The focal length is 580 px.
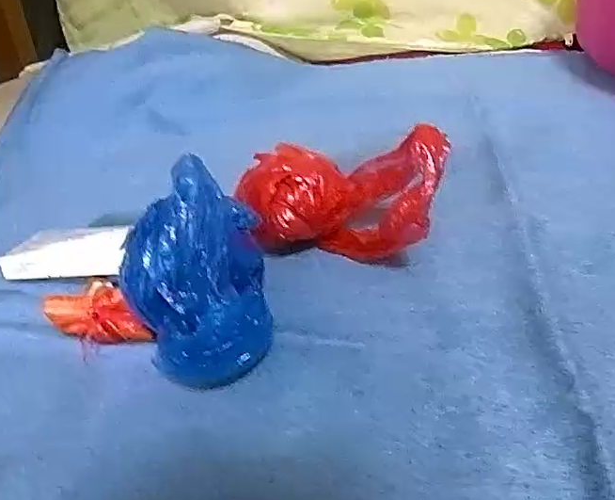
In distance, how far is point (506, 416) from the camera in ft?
0.631

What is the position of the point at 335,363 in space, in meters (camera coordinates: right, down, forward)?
(0.012, 0.047, 0.236)

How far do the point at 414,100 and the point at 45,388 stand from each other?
39.1cm

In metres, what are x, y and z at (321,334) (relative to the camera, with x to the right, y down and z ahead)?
(0.006, 0.037, 0.255)

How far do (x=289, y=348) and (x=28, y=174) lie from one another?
42.8 centimetres

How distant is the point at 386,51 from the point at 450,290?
551mm

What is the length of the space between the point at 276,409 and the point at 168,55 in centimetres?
52.6

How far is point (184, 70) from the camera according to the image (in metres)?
0.622

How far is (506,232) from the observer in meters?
0.290

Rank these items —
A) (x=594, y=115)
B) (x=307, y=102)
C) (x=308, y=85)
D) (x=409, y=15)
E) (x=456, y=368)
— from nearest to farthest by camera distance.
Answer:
1. (x=456, y=368)
2. (x=594, y=115)
3. (x=307, y=102)
4. (x=308, y=85)
5. (x=409, y=15)

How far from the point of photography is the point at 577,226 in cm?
28.5

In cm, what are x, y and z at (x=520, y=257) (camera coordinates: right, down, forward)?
(10.3, 0.1, 26.9)

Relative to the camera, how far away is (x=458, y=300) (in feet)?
0.831

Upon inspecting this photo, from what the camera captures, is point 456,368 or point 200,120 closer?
point 456,368

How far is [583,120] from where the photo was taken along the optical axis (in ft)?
1.380

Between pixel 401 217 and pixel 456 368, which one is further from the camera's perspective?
pixel 401 217

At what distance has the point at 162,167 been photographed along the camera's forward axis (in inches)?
19.04

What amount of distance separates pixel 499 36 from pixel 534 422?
69.4cm

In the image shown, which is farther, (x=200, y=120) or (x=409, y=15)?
(x=409, y=15)

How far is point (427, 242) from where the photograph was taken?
29.8 cm

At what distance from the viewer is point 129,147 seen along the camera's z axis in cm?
55.5

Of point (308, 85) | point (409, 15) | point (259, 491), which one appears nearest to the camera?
point (259, 491)

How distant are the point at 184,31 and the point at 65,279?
431mm
